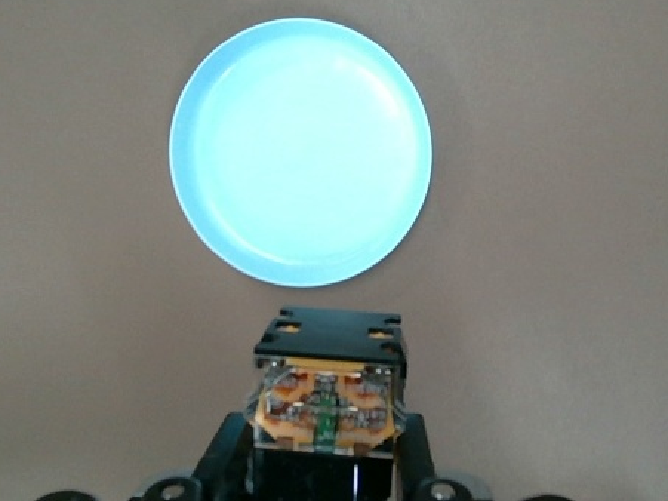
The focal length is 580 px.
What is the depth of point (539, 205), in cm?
41.6
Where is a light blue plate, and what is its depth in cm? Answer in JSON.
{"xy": [302, 151], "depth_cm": 41.9}
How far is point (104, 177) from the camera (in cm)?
43.5
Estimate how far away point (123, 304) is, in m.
0.45
